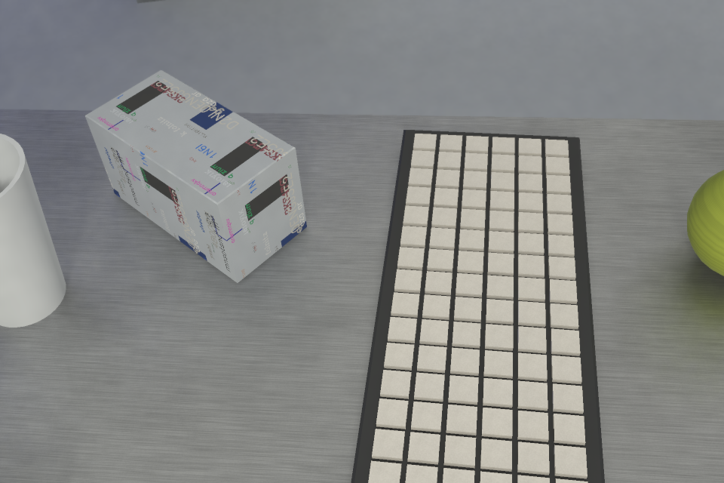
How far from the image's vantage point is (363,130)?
63.8 cm

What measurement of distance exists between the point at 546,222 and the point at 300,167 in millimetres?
188

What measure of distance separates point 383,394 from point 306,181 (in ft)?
0.66

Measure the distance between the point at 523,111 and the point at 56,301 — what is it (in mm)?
1549

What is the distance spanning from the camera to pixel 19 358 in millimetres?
506

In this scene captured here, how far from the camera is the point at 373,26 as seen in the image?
2.20 metres

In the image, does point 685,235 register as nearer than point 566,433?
No

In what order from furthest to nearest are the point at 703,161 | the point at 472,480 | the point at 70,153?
1. the point at 70,153
2. the point at 703,161
3. the point at 472,480

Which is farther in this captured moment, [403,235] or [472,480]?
[403,235]

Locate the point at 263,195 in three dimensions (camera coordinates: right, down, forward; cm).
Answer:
(-6.2, -2.9, 51.4)

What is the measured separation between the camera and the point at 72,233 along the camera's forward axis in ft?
1.89

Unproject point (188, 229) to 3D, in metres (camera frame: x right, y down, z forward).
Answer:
(-0.115, -0.008, 0.540)

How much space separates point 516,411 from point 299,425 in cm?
12.2

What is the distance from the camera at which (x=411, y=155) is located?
594mm

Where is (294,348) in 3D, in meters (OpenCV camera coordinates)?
(-0.041, 0.065, 0.501)

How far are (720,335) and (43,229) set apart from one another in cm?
41.4

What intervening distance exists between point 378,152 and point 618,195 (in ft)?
0.58

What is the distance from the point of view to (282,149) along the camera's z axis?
51.3 centimetres

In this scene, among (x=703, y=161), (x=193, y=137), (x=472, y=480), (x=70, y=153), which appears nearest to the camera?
(x=472, y=480)

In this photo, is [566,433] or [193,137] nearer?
[566,433]

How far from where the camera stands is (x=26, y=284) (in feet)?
1.63

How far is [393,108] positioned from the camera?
6.421ft

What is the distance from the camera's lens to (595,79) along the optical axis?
199.2cm
